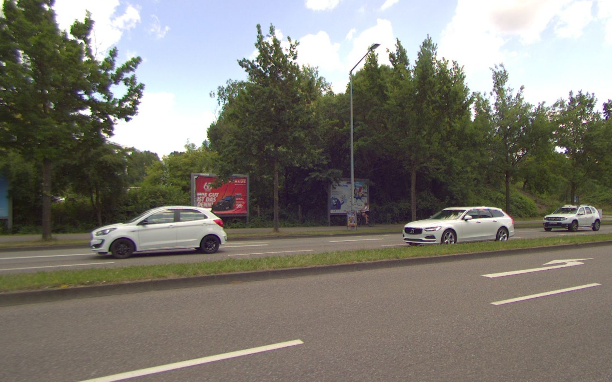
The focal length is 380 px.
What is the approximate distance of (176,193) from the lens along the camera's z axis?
27852mm

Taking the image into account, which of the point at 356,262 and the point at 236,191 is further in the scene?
the point at 236,191

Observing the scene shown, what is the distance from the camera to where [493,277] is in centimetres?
701

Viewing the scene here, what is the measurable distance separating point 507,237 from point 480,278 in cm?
617

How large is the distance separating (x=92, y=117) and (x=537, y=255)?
17427 mm

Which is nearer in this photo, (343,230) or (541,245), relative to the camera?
(541,245)

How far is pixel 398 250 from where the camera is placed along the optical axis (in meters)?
9.00

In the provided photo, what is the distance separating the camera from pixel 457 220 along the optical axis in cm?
1340

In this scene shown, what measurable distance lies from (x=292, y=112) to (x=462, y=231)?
33.6 feet

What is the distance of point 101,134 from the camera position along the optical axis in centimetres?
1705

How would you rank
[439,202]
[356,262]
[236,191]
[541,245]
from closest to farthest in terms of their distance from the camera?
[356,262] < [541,245] < [236,191] < [439,202]

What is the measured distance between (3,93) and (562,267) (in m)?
18.9

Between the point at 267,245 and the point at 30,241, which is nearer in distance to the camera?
the point at 267,245

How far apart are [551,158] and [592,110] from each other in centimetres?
496

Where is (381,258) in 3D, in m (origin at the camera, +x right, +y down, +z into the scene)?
(1.67, 1.46, 8.38)

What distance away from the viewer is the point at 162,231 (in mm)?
11811

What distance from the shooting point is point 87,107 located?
700 inches

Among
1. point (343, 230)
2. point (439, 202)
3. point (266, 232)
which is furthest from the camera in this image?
point (439, 202)

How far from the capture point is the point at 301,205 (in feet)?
103

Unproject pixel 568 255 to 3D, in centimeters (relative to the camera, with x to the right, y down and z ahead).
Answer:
(704, 165, 979)

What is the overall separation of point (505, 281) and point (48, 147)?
54.9 ft

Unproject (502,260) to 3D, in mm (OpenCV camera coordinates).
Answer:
(4744, 1613, 8903)

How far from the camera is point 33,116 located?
15176 mm
